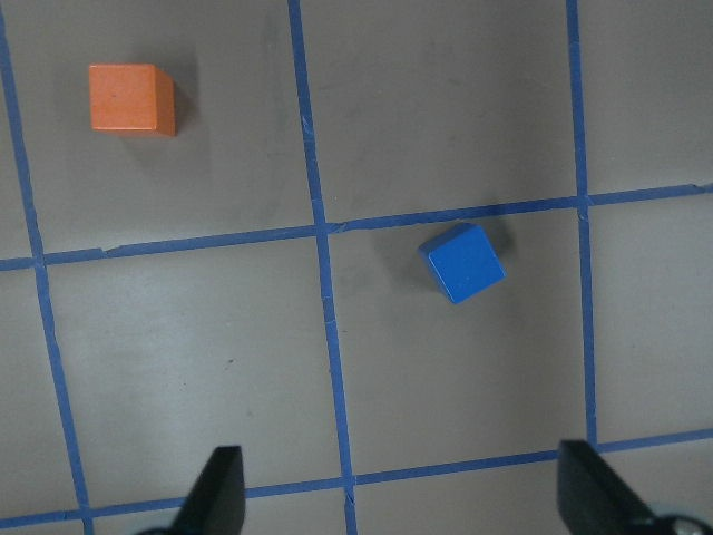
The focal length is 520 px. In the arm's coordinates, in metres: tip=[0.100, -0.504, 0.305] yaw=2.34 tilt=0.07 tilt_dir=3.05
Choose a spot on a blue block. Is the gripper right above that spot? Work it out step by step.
Blue block: pixel (461, 261)
Going straight down, the gripper lands at: (355, 309)
Gap right in the picture ~ 0.084 m
Gap up in the picture ~ 0.044 m
Picture right, in the arm's axes = (cos(yaw), sin(yaw)) = (cos(2.34), sin(2.34)) = (-0.696, 0.718)
Picture up, in the arm's axes = (-sin(yaw), cos(yaw)) = (-0.718, -0.696)
Move = gap right * picture right + gap up * picture up = 0.084 * (-0.696, 0.718) + 0.044 * (-0.718, -0.696) = (-0.090, 0.030) m
New position = tip + move = (0.100, -0.504) + (-0.090, 0.030) = (0.010, -0.474) m
Distance to move = sqrt((-0.090)**2 + 0.030**2) = 0.095 m
Lined up (within 0.02 m)? 0.095 >= 0.02, so no
